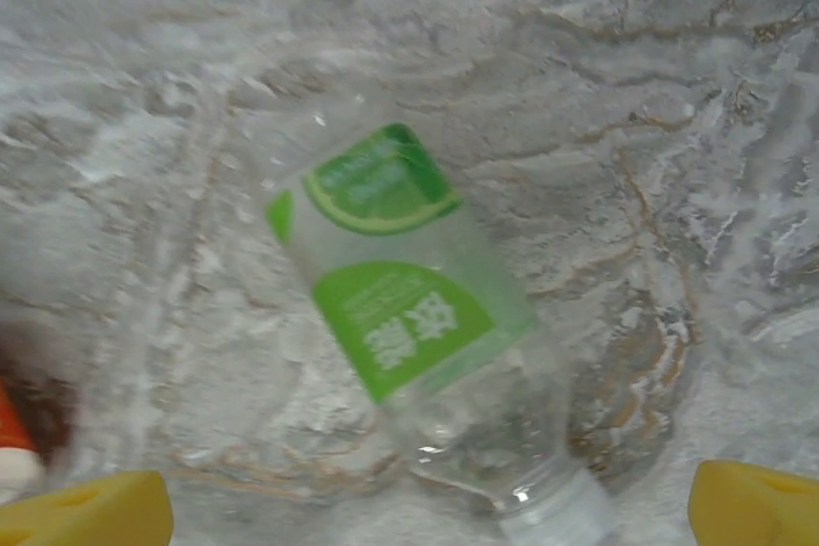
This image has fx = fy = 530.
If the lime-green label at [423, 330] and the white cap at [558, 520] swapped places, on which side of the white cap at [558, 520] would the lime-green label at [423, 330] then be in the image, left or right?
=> Right
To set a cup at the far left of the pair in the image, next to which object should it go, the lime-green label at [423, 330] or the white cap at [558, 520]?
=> The lime-green label
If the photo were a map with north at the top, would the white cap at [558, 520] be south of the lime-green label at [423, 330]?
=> Yes
